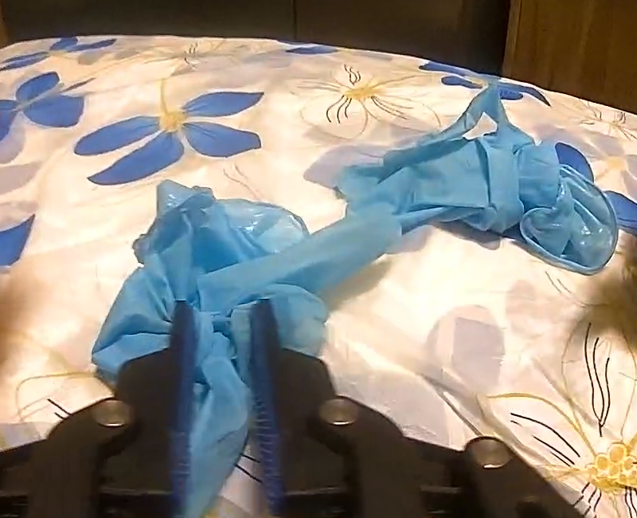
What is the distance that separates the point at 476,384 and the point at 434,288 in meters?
0.04

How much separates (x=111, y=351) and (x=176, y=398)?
0.04 metres

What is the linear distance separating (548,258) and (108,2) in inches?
45.45

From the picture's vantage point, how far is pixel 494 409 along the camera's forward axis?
0.13 m

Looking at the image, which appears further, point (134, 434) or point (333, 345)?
point (333, 345)

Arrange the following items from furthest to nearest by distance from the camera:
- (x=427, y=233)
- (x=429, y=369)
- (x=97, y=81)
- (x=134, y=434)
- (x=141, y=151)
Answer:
(x=97, y=81) > (x=141, y=151) > (x=427, y=233) > (x=429, y=369) > (x=134, y=434)

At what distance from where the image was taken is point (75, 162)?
215 mm

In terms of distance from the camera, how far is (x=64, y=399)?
124 mm

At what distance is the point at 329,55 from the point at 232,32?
0.82 metres

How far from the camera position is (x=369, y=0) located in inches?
29.55

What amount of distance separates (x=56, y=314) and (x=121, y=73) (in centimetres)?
22.3

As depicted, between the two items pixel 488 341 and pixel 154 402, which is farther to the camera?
pixel 488 341

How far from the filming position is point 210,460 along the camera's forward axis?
105 mm

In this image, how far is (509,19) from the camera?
28.73 inches

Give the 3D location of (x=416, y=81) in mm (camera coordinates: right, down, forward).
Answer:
(68, -114, 306)

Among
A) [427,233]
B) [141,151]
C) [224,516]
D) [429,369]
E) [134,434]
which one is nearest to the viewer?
[134,434]

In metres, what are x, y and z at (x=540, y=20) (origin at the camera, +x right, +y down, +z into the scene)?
(0.387, -0.372, 0.690)

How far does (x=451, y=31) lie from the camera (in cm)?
69.1

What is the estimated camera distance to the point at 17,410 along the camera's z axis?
118mm

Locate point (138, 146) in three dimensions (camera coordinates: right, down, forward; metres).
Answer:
(-0.089, -0.056, 0.229)

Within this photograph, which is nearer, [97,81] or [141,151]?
[141,151]

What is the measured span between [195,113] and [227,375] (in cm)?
18.8

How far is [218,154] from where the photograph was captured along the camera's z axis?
22.5 centimetres
